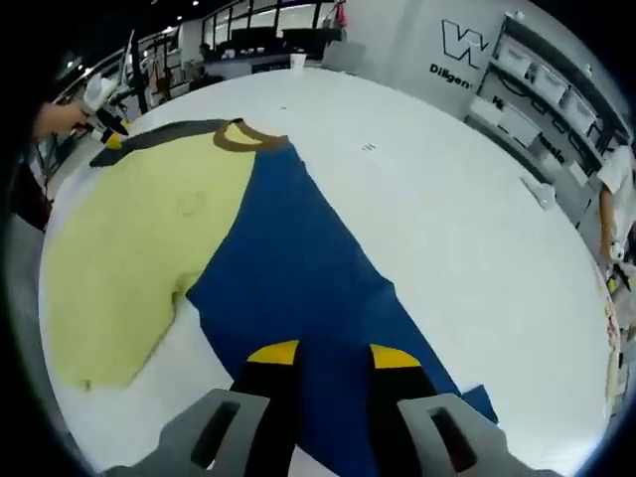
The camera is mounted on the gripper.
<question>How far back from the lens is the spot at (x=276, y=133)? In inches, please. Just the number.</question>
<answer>10.8</answer>
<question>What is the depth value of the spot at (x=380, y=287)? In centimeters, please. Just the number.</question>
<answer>15.7</answer>
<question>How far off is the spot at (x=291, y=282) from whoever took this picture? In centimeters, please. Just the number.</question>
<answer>14.9</answer>
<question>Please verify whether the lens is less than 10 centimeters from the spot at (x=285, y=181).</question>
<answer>No.</answer>
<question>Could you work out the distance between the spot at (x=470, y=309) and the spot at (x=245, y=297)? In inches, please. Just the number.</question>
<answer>7.5</answer>
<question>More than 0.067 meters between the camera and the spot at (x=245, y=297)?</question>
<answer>Yes.</answer>
